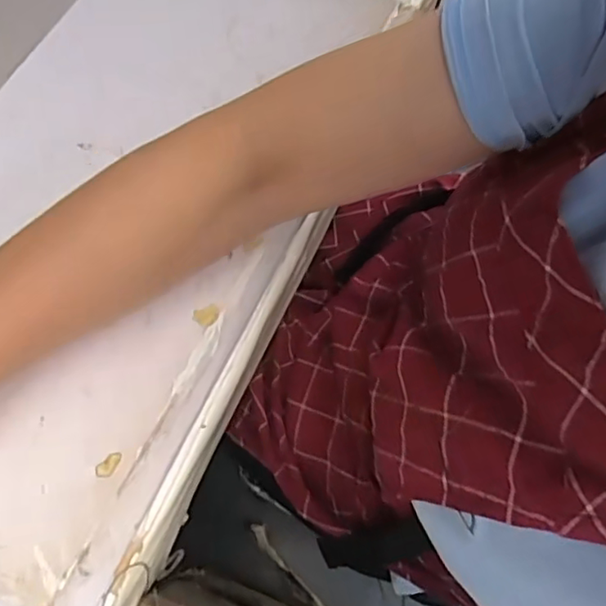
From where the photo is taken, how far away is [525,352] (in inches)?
10.58

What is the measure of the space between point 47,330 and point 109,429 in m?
0.073

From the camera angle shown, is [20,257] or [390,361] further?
[390,361]

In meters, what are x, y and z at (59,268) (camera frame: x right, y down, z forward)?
(-0.108, -0.015, 0.256)

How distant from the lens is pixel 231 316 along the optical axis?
0.342 meters

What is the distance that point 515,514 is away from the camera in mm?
269

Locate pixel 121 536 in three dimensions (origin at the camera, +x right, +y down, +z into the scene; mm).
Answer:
(-92, 118, 302)

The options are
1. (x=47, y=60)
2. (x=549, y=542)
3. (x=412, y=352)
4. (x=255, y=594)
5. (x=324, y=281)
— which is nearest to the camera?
(x=549, y=542)

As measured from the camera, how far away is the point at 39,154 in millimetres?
366

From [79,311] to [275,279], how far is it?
14.1 cm

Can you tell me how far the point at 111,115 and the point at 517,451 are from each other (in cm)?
32.1

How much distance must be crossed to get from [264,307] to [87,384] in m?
0.116

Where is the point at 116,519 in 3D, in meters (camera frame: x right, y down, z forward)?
(-0.094, 0.109, 0.298)

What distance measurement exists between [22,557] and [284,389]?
30.4 centimetres

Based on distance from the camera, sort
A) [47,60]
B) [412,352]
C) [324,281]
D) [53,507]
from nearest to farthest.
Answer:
1. [53,507]
2. [412,352]
3. [47,60]
4. [324,281]

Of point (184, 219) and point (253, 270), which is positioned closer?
point (184, 219)

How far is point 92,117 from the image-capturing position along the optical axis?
384 millimetres

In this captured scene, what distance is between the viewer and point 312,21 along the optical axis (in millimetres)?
431

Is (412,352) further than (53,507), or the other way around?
(412,352)

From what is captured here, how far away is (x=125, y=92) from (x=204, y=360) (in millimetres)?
201

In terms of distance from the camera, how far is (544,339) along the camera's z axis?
0.257m

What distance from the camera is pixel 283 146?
0.280 metres

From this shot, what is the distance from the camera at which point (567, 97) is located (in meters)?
0.243
